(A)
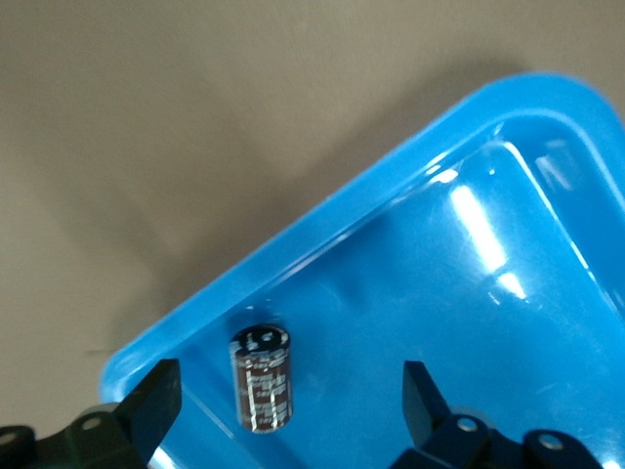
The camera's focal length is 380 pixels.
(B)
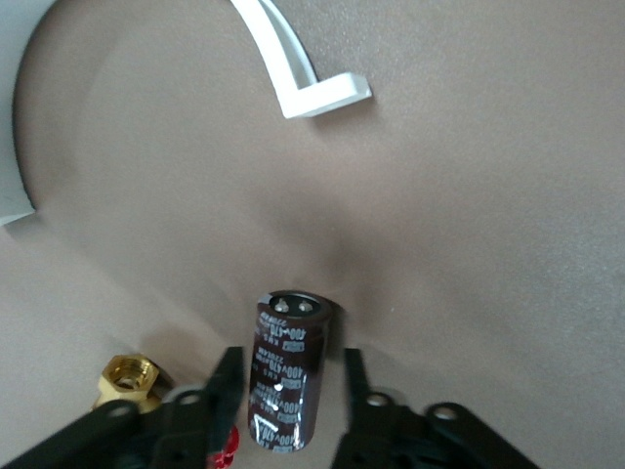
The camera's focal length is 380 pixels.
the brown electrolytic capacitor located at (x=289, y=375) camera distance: 0.146 m.
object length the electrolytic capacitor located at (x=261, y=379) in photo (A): 0.054 m.
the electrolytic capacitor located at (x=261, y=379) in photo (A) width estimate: 0.027 m.
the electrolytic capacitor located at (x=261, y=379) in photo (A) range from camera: 0.181 m.
